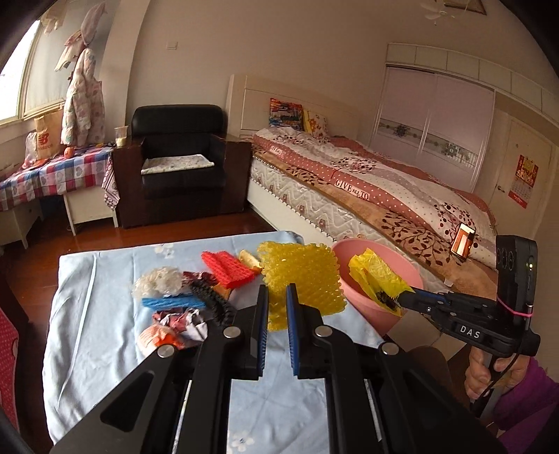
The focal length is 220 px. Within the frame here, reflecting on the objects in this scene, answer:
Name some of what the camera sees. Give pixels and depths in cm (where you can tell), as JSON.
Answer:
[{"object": "tabletop", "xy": [105, 349]}, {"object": "pink bin", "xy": [362, 303], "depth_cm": 32.9}]

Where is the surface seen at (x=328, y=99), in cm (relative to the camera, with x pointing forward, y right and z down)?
(209.7, 59.2, -161.5)

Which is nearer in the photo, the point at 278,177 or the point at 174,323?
the point at 174,323

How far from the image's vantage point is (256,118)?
179.1 cm

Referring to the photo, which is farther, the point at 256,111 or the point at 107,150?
the point at 256,111

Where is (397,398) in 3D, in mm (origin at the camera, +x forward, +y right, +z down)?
(45, 37, 49)

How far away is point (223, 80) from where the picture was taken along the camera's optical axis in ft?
5.07

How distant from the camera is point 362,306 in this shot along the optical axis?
0.33m

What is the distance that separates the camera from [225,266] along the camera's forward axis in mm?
354

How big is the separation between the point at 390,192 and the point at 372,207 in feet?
0.31

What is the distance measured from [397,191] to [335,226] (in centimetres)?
30.9

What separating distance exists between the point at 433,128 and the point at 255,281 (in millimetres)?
3072

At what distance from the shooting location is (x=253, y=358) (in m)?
0.07

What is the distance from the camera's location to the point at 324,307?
0.14 metres

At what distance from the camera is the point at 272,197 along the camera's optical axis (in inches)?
51.50

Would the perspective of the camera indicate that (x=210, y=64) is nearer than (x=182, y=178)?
No

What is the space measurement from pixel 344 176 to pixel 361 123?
2.35 meters

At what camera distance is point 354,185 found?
85.6cm
